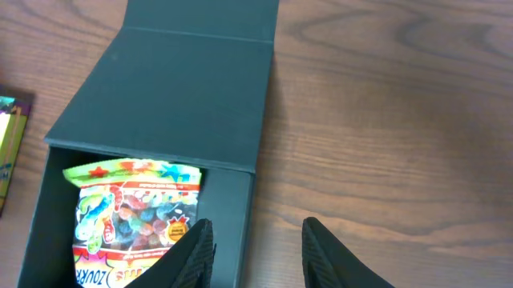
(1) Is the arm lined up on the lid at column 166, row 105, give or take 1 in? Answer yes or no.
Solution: No
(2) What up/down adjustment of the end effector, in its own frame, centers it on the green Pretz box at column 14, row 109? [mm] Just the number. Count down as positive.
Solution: 21
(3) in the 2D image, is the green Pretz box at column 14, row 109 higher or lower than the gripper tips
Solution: Higher
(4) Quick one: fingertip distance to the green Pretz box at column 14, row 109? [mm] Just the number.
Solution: 366
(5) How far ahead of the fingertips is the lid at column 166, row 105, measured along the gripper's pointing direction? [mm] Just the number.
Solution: 186
